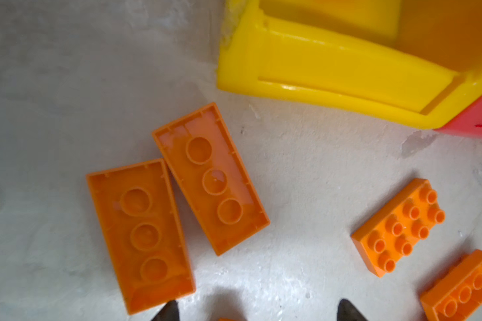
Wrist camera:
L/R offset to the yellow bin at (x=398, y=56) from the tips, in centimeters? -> Right: 5.9 cm.
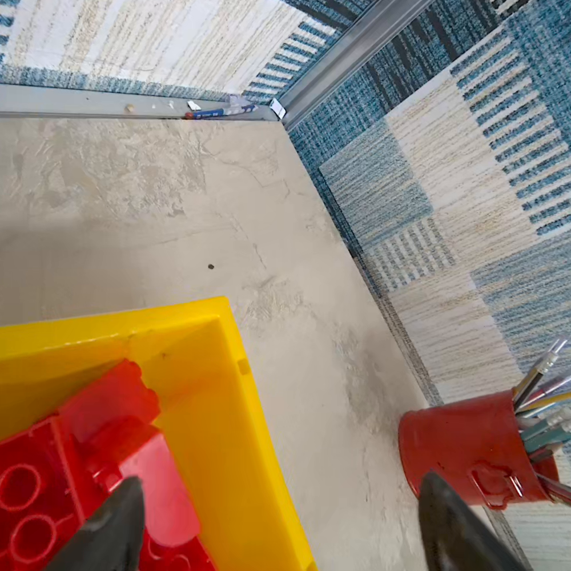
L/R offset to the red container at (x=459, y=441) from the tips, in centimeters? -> Right: 17.3 cm.
